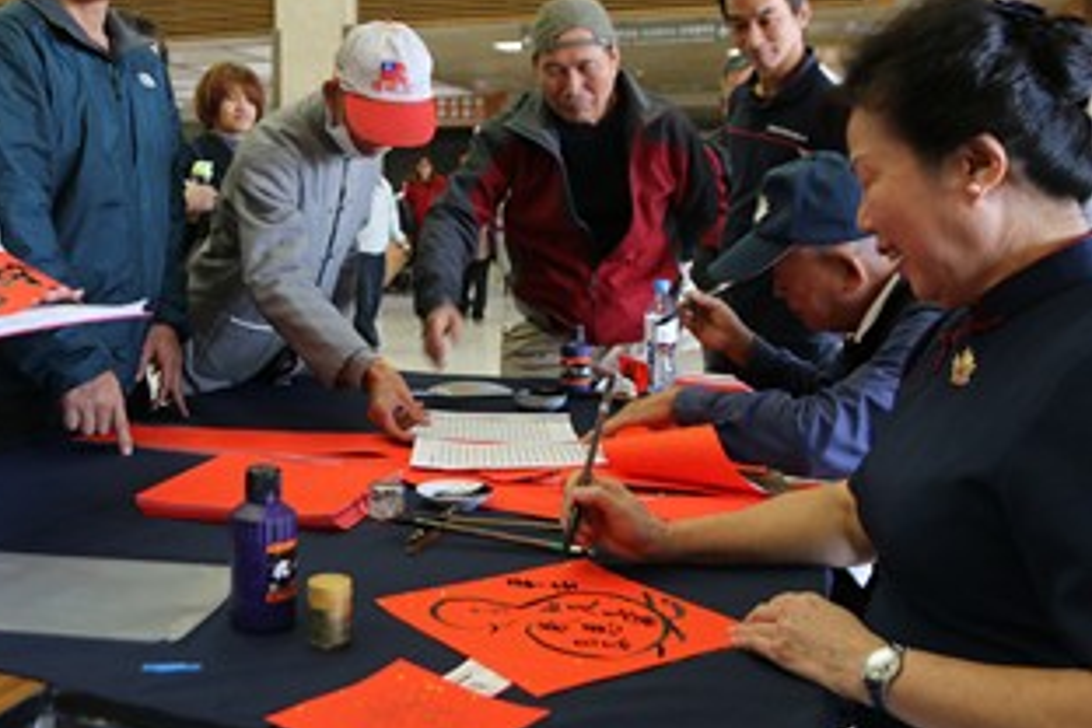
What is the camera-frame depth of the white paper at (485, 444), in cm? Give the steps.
Edges: (412, 440), (582, 443)
Real size across the view ≈ 27.7 cm
Size in pixels = sqrt((582 - 412)^2 + (443 - 440)^2) = 170 px
Focal length ≈ 1120 px
Depth = focal length * real size / size in pixels = 1120 * 27.7 / 170 = 182.5 cm
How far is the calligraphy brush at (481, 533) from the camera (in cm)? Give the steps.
Edges: (406, 519), (582, 549)
Real size across the view ≈ 21.4 cm
Size in pixels = sqrt((582 - 406)^2 + (549 - 519)^2) = 179 px
Depth = focal length * real size / size in pixels = 1120 * 21.4 / 179 = 133.9 cm
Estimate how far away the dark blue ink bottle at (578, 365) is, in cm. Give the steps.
Edges: (576, 326), (576, 394)
Real size across the view ≈ 14.5 cm
Size in pixels = 394 - 326 = 68 px
Depth = focal length * real size / size in pixels = 1120 * 14.5 / 68 = 238.8 cm
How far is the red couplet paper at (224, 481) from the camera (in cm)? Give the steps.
Edges: (137, 492), (367, 500)
Real size across the view ≈ 30.9 cm
Size in pixels = sqrt((367 - 137)^2 + (500 - 492)^2) = 230 px
Depth = focal length * real size / size in pixels = 1120 * 30.9 / 230 = 150.5 cm
